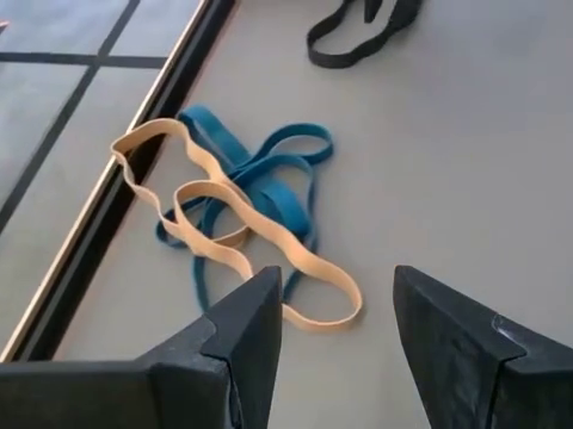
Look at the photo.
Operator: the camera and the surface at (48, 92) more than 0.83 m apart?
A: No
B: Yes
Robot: B
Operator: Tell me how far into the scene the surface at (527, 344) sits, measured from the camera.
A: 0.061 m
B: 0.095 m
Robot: A
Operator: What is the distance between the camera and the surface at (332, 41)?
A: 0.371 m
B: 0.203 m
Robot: A
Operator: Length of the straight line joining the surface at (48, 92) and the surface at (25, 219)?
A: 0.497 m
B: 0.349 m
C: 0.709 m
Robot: C
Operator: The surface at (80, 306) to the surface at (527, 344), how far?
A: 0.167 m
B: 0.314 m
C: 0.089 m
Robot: B
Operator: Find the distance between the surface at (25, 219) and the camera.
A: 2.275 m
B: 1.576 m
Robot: B
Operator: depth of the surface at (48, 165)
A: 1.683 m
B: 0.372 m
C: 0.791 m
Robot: A
